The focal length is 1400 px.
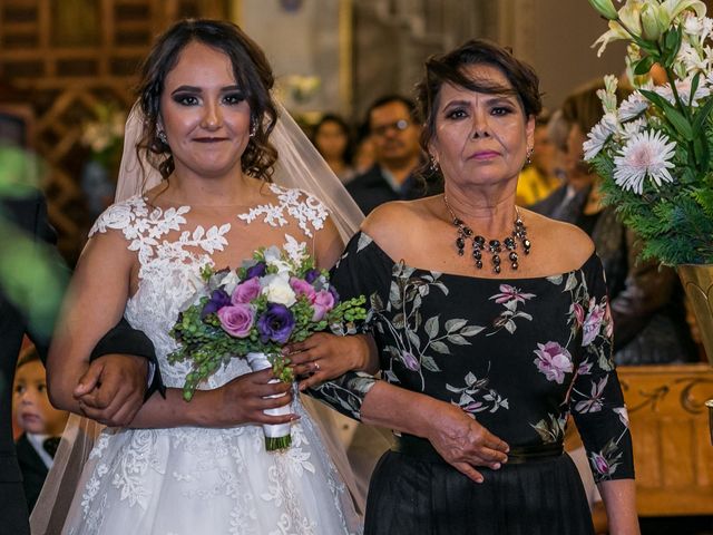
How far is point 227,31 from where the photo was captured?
3742mm

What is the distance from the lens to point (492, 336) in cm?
344

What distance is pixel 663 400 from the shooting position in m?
5.89

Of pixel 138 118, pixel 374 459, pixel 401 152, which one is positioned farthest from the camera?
pixel 401 152

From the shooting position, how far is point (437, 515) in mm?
3422

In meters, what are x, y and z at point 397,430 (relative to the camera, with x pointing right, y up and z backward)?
(0.10, -0.40, -3.47)

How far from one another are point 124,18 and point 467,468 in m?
14.5

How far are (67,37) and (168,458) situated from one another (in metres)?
14.3

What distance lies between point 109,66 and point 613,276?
1232 centimetres

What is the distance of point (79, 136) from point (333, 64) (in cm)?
332

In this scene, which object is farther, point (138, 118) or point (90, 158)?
point (90, 158)

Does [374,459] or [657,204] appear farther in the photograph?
[374,459]

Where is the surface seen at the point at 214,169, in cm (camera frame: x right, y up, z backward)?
(-37, 26, -369)

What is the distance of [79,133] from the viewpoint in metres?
17.1

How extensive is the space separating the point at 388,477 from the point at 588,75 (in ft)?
23.1

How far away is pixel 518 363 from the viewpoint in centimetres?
345

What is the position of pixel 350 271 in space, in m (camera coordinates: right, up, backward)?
(-0.02, -0.01, -3.54)

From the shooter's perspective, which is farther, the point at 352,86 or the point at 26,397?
the point at 352,86

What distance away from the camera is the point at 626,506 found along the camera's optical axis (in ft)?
11.9

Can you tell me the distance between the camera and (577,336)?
3.55 metres

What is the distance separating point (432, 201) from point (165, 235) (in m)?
0.71

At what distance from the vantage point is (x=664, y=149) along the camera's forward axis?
3180mm

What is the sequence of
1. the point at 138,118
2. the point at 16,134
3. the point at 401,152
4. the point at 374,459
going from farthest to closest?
the point at 16,134
the point at 401,152
the point at 374,459
the point at 138,118
